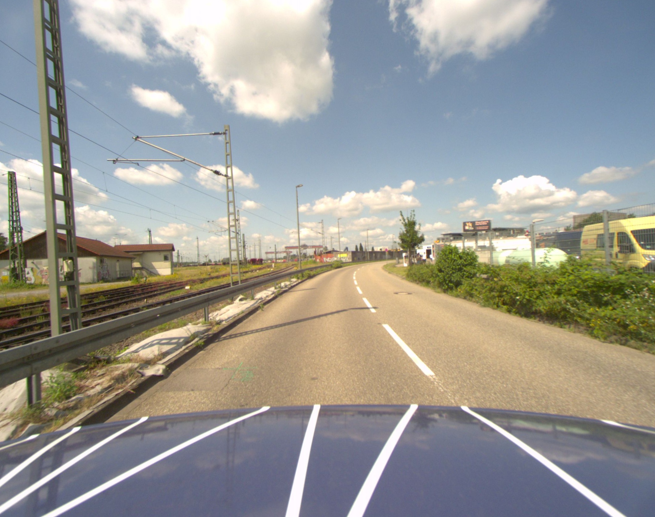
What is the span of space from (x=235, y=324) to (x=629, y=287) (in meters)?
7.72

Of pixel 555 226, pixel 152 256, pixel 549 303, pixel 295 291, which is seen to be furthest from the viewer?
pixel 152 256

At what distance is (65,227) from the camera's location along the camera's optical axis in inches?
155

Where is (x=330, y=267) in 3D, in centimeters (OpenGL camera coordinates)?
(29, -131, -4032)

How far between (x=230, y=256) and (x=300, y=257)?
21.6 metres

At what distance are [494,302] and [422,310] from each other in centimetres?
193

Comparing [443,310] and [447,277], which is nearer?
[443,310]

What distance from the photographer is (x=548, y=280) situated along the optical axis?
261 inches

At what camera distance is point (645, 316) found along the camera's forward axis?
186 inches

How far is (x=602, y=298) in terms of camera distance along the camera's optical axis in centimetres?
530

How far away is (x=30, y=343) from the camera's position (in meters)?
7.15

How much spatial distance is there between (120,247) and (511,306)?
62.1 metres

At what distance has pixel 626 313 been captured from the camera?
16.0ft

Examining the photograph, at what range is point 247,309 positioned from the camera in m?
9.51

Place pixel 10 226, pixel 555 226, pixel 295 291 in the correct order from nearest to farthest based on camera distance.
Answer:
pixel 555 226 < pixel 295 291 < pixel 10 226

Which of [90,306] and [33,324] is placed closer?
[33,324]

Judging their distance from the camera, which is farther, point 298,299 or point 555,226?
point 298,299

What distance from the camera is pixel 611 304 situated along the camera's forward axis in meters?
5.21

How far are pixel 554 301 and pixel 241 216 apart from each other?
3504 centimetres

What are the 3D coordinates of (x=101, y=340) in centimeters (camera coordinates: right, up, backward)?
(-280, -101, -344)

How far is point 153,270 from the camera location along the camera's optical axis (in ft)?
179

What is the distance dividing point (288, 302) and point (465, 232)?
30.3 meters

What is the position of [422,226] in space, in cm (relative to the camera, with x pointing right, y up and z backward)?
(949, 328, -2948)
